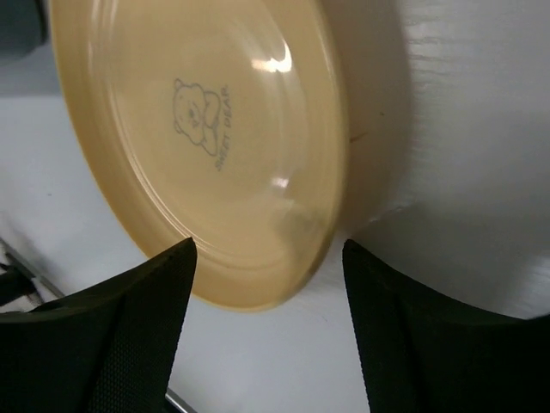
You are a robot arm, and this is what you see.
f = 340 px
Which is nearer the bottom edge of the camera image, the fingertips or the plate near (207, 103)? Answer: the fingertips
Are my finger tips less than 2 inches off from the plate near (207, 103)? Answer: no
